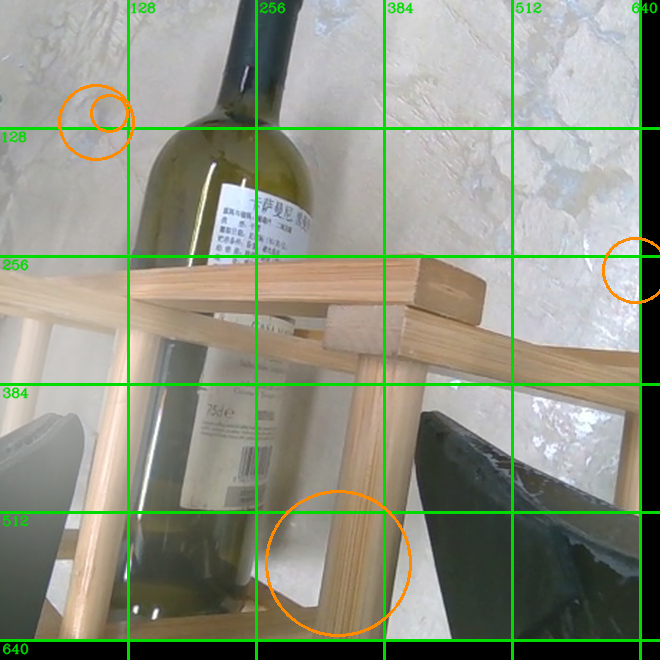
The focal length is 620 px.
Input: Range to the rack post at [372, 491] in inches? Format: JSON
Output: {"value_in": 4.2}
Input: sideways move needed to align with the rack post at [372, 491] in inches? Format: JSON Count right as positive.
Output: {"right_in": 1.0}
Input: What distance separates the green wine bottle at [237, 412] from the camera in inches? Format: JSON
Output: {"value_in": 9.2}
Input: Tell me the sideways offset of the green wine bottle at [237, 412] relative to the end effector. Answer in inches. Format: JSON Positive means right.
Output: {"right_in": -0.3}
